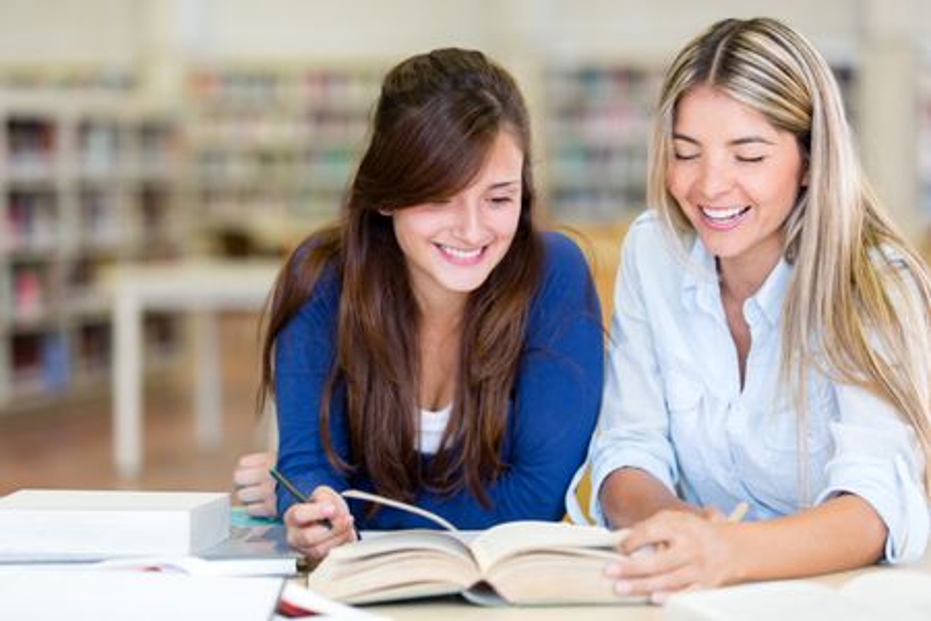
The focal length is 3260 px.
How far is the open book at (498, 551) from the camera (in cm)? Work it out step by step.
Endpoints: (320, 595), (647, 599)
True span ≈ 34.9 cm
Apparent span = √((647 − 320)² + (599 − 595)²) = 327 px
Depth = focal length × true span / apparent span = 3260 × 34.9 / 327 = 347.9 cm
